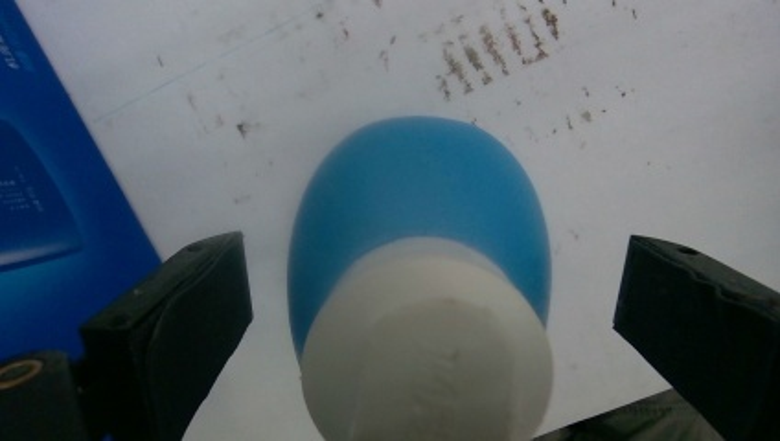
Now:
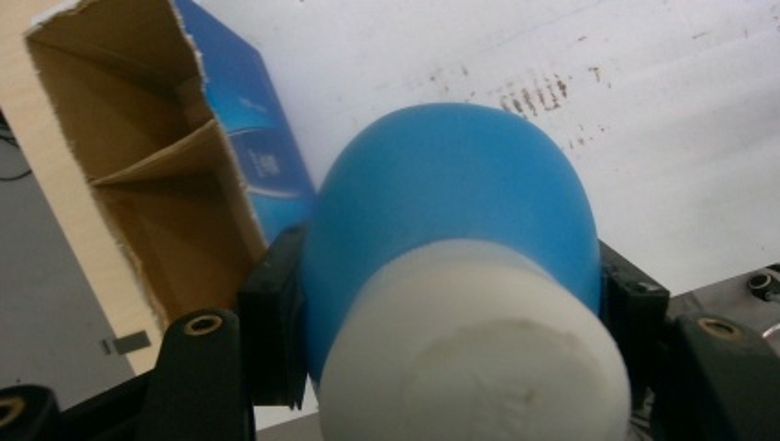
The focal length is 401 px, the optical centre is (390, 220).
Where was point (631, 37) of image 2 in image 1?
out of view
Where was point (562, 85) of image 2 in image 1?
[550, 17]
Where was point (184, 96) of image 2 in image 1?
out of view
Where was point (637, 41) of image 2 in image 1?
out of view
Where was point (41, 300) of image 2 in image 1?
out of view
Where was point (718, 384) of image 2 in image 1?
on the gripper
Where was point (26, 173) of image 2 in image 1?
out of view
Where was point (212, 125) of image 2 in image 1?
out of view
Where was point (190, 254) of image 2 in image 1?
out of view
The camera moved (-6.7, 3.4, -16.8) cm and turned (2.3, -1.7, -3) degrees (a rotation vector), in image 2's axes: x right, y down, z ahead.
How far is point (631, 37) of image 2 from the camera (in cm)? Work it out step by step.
Same point in image 1: out of view, so can't triangulate
Estimated depth ≈ 37.3 cm
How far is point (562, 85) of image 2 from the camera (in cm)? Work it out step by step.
Same point in image 1: (550, 17)
Lens distortion: small
Corrected for the turn = (550, 17) rotated by (-2.3, 1.7, 3) degrees = (571, 43)
Disparity in y = 43 − 85 = -42 px
Pixels from centre = 43 − 220 = -177 px
Depth = (focal length × move down − pixels from centre × move ahead) ÷ disparity = (401 × 3.4 − (-177) × (-16.8)) ÷ (-42) = (1363.4 − 2973.6) ÷ (-42) = -1610.2 ÷ (-42) = 38.3 cm
